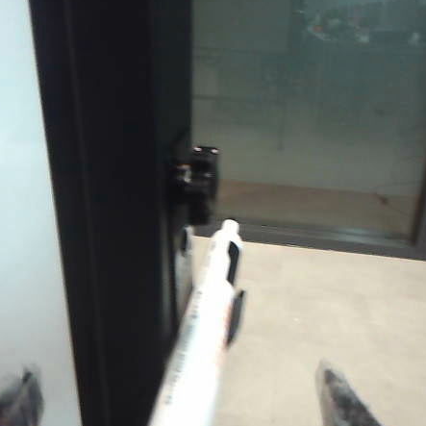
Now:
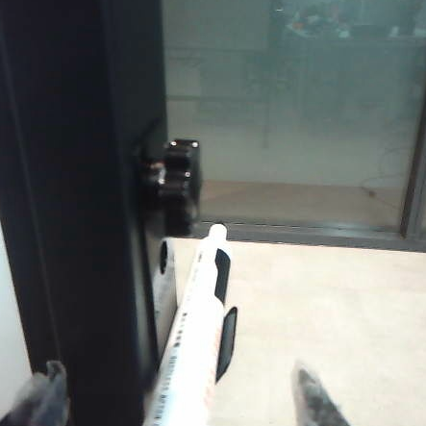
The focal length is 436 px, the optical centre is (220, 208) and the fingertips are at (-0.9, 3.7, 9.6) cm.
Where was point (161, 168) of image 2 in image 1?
[187, 169]
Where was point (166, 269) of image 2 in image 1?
[185, 255]
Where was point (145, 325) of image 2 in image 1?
[168, 297]
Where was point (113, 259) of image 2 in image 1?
[147, 240]
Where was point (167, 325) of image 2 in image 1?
[184, 301]
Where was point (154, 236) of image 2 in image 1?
[178, 224]
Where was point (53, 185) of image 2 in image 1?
[103, 178]
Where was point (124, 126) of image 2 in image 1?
[160, 134]
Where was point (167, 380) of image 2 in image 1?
[185, 343]
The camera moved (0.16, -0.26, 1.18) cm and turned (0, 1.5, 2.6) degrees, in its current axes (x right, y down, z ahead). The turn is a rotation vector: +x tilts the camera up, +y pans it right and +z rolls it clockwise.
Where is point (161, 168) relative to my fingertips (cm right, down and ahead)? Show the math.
Match in image 1: (187, 169)
Lens distortion: too large to triangulate
Estimated depth ≈ 9.6 cm
Right of the camera = (x − centre x) × depth / focal length = (161 − 220) × 9.6 / 436 = -1.3 cm
Down from the camera = (y − centre y) × depth / focal length = (168 − 208) × 9.6 / 436 = -0.9 cm
Offset = (right, down, depth) − fingertips = (-1.3, -0.9, 9.6) − (-0.9, 3.7, 9.6) = (-0.4, -4.6, 0.0) cm
Between the fingers? no
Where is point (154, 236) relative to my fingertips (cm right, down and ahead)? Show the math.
Match in image 1: (178, 224)
Lens distortion: small
Corrected for the turn = (178, 224) rotated by (0, -1.5, -2.6) degrees = (167, 226)
Shift in x = 167 − 154 = 13 px
Pixels from centre = 167 − 220 = -53 px
Depth = (focal length × move right − pixels from centre × move ahead) / shift = (436 × 0.16 − (-53) × 1.18) / 13 = (69.76 − (-62.54)) / 13 = 132.3 / 13 = 10.2 cm
Right of the camera = (x − centre x) × depth / focal length = (154 − 220) × 10.2 / 436 = -1.5 cm
Down from the camera = (y − centre y) × depth / focal length = (236 − 208) × 10.2 / 436 = 0.7 cm
Offset = (right, down, depth) − fingertips = (-1.5, 0.7, 10.2) − (-0.9, 3.7, 9.6) = (-0.6, -3.0, 0.6) cm
Between the fingers? no
